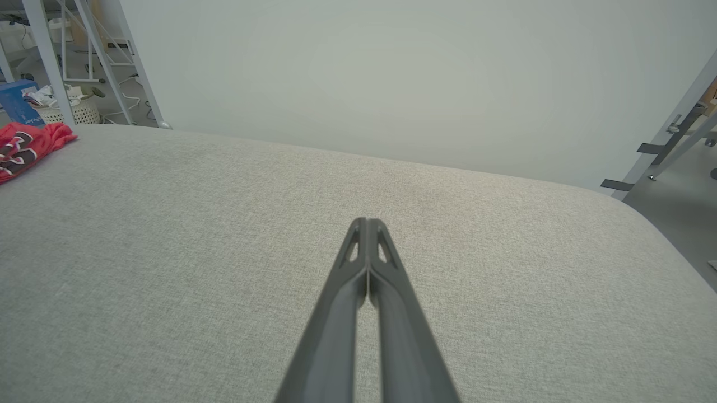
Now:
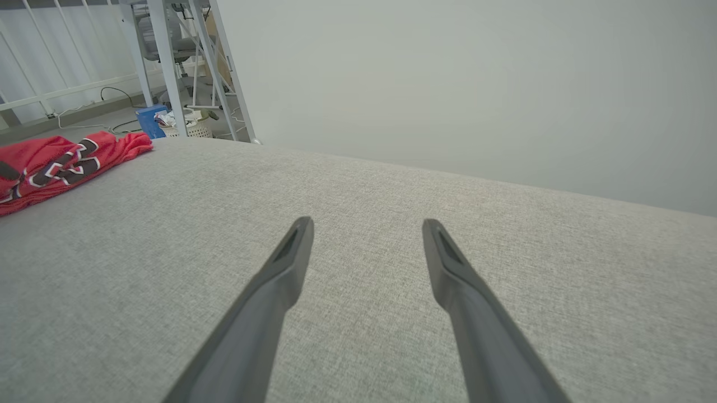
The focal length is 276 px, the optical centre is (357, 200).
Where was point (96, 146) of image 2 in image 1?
[31, 138]
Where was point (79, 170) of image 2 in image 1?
[20, 160]
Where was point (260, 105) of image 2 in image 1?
[168, 90]
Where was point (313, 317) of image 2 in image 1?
[256, 232]
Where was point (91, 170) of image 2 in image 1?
[30, 160]
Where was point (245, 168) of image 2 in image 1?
[180, 153]
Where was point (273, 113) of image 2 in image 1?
[182, 98]
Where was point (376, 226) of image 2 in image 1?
[287, 187]
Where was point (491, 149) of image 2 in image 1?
[369, 132]
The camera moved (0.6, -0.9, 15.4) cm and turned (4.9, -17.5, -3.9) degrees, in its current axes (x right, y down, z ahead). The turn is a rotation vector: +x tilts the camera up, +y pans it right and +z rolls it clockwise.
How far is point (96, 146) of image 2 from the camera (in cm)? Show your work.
Match in image 1: (31, 138)
Lens distortion: too large to triangulate
Depth ~ 33.4 cm
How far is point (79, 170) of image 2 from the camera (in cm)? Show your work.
Match in image 1: (20, 160)
Lens distortion: too large to triangulate
Depth ~ 31.7 cm
